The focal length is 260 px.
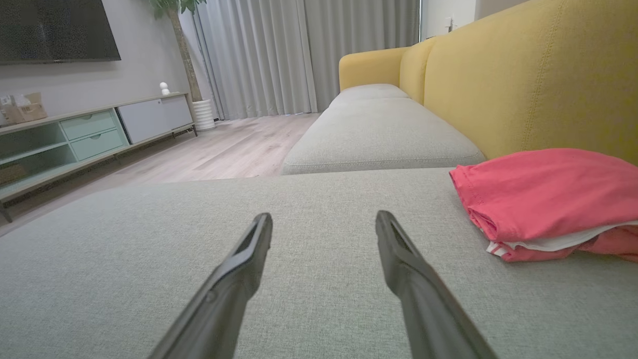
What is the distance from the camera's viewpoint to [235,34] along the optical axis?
11.737 feet

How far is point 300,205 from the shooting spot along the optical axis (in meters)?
0.360

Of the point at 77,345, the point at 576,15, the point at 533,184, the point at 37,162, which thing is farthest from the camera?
the point at 37,162

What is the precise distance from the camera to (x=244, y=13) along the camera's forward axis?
136.18 inches

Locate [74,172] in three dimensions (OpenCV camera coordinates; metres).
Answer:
(-1.987, -0.058, 2.024)

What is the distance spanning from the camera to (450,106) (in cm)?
100.0

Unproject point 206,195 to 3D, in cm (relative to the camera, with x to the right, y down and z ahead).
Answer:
(-19.5, 2.7, 44.2)

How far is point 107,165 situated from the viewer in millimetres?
2265

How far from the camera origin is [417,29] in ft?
10.501

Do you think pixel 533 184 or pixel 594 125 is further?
pixel 594 125

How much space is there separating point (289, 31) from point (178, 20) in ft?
4.225

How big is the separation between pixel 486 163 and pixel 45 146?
2365 mm

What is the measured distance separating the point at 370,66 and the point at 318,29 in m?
1.206

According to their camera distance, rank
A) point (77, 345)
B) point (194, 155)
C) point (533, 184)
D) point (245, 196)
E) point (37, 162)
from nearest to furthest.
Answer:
point (77, 345), point (533, 184), point (245, 196), point (37, 162), point (194, 155)

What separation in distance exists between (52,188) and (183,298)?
8.121 feet

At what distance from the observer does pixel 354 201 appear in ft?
1.174

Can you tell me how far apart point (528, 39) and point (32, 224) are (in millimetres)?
1034

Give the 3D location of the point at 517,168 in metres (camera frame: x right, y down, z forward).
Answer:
(0.229, -0.013, 0.291)

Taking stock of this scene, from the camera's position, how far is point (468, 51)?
0.832m

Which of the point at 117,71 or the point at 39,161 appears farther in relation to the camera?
the point at 117,71

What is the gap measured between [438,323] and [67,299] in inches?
14.24

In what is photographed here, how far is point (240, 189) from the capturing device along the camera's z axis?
0.454m

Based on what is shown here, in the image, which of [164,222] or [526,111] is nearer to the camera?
[164,222]
